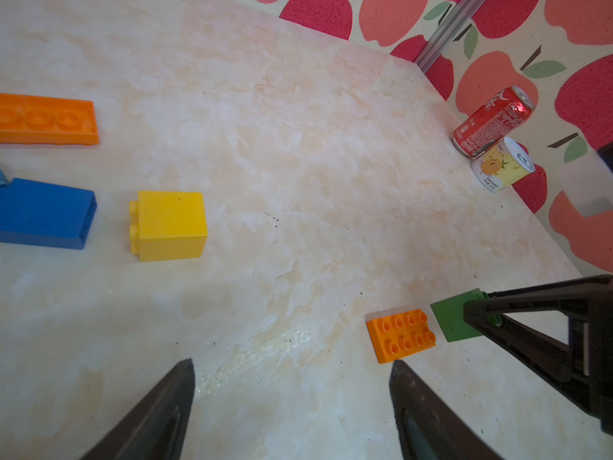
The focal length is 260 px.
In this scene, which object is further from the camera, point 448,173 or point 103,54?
point 448,173

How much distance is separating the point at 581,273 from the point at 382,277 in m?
0.574

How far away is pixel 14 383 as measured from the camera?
114mm

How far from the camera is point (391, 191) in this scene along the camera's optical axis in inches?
13.69

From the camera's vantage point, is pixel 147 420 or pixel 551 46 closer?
pixel 147 420

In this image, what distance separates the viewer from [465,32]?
0.668 meters

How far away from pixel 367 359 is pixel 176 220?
6.88 inches

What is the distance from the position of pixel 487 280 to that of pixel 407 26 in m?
0.599

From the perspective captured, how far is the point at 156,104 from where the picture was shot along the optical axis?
228mm

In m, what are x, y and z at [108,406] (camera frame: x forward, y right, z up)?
(0.127, -0.101, -0.084)

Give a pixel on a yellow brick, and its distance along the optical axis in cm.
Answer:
[168, 224], 15.2 cm

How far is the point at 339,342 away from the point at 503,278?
301mm

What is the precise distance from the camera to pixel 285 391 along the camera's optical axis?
0.562 ft

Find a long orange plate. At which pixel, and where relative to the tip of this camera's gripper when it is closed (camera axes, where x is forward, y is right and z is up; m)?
[28, 117], offset (0.062, -0.179, 0.119)

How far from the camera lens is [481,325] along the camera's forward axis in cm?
19.0

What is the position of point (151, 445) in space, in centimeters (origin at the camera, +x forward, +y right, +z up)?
(6.7, -4.1, -5.3)

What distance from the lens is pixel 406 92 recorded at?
0.555m

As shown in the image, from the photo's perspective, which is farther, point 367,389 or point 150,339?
point 367,389

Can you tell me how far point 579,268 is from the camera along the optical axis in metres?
0.566
